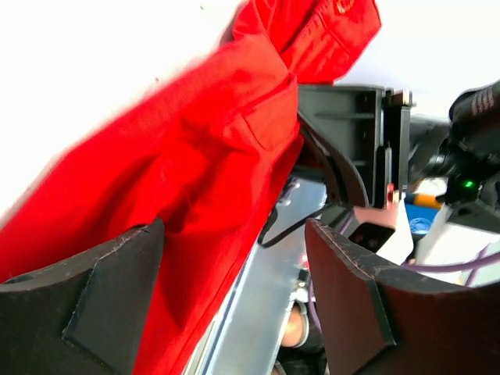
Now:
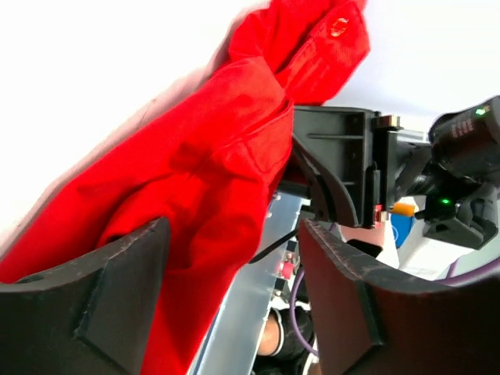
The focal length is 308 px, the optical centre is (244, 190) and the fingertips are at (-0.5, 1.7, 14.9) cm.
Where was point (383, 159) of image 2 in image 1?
[396, 138]
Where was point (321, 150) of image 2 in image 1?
[330, 130]
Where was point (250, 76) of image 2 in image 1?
[248, 52]
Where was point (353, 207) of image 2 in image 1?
[364, 187]
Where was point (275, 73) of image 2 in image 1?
[280, 52]
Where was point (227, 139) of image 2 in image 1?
[226, 114]
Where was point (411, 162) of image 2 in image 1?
[426, 141]
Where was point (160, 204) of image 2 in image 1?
[161, 180]
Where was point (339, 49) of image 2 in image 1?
[347, 25]
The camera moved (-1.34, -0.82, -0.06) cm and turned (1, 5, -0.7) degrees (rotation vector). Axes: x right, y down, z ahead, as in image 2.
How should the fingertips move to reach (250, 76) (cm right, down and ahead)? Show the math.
Match in image 1: (248, 52)
Lens distortion: small
With the camera's turn undone = (248, 52) rotated by (-1, -5, 0.7) degrees = (223, 58)
Disparity in x = 223 − 250 = -27 px
Pixels from centre = 223 − 244 = -21 px
Depth = (focal length × move right − pixels from centre × move ahead) / disparity = (308 × (-1.34) − (-21) × (-0.06)) / (-27) = (-412.72 − 1.26) / (-27) = -413.98 / (-27) = 15.3 cm
Right of the camera = (x − centre x) × depth / focal length = (250 − 244) × 15.3 / 308 = 0.3 cm
Down from the camera = (y − centre y) × depth / focal length = (76 − 190) × 15.3 / 308 = -5.7 cm
From the fingertips = (right, down, depth) − fingertips = (0.3, -5.7, 15.3) − (-0.5, 1.7, 14.9) = (0.8, -7.4, 0.4) cm
Between the fingers? no
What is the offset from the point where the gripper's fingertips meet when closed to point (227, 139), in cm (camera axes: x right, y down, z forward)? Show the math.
Match in image 1: (226, 114)
Lens distortion: small
With the camera's turn undone = (226, 114) rotated by (-1, -5, 0.7) degrees = (200, 119)
Disparity in x = 200 − 227 = -27 px
Pixels from centre = 200 − 244 = -44 px
Depth = (focal length × move right − pixels from centre × move ahead) / disparity = (308 × (-1.34) − (-44) × (-0.06)) / (-27) = (-412.72 − 2.64) / (-27) = -415.36 / (-27) = 15.4 cm
Right of the camera = (x − centre x) × depth / focal length = (227 − 244) × 15.4 / 308 = -0.9 cm
Down from the camera = (y − centre y) × depth / focal length = (139 − 190) × 15.4 / 308 = -2.5 cm
From the fingertips = (right, down, depth) − fingertips = (-0.9, -2.5, 15.4) − (-0.5, 1.7, 14.9) = (-0.4, -4.2, 0.5) cm
Between the fingers? no
